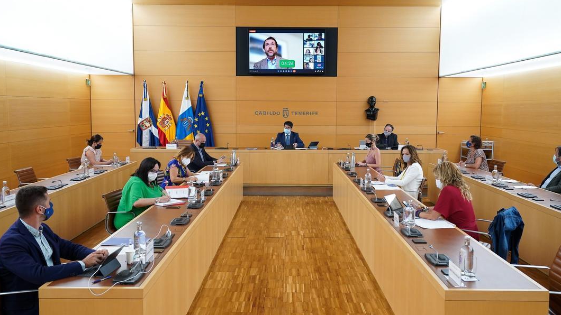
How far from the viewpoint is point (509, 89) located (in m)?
9.97

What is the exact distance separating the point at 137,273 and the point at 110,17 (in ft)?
28.1

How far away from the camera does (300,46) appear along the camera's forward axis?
1054 centimetres

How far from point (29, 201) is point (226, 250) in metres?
3.29

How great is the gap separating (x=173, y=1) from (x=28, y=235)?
8574 mm

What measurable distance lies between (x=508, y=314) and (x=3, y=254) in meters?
3.03

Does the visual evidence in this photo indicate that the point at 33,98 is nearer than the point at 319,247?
No

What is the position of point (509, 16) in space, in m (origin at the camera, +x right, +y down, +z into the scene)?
(3.97, -2.46, 7.77)

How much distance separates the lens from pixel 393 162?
372 inches

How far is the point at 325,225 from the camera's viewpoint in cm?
725

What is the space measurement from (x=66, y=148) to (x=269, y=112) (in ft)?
15.4

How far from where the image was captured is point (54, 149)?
32.1 feet

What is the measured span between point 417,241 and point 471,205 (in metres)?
0.98

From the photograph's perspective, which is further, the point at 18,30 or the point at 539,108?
the point at 539,108

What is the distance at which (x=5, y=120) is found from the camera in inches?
322

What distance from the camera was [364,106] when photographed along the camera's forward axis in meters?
10.9

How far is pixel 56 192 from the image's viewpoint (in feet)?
19.2

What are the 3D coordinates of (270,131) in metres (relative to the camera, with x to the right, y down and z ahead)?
(-0.24, -0.64, 11.07)

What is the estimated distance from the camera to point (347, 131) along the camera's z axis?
11.0 meters

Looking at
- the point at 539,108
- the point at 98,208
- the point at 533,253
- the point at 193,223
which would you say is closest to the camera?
the point at 193,223

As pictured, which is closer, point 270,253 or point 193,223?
point 193,223

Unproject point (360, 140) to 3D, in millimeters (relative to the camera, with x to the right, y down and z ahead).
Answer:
(1844, -385, 10364)

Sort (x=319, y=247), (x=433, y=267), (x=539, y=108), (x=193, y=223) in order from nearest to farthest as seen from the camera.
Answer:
1. (x=433, y=267)
2. (x=193, y=223)
3. (x=319, y=247)
4. (x=539, y=108)
